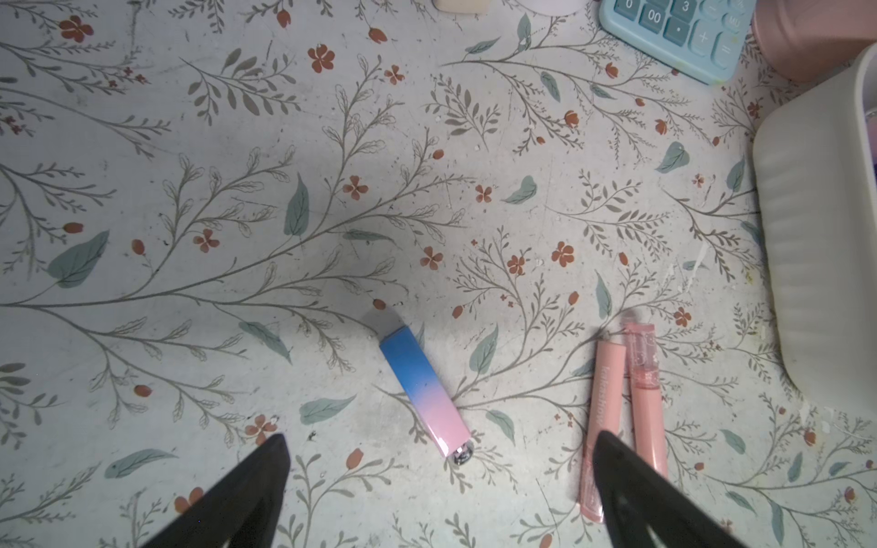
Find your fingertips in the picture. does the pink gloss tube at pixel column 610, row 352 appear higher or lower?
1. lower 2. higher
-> 2.
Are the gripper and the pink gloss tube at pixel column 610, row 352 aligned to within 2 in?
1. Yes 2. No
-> 2.
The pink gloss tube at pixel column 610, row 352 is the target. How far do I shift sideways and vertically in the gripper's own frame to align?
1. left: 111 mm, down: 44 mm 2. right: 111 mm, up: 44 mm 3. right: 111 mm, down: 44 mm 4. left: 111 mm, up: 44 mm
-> 3.
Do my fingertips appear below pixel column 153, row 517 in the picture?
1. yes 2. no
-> 2.
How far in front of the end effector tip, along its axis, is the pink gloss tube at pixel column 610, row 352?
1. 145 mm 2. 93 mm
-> 2.
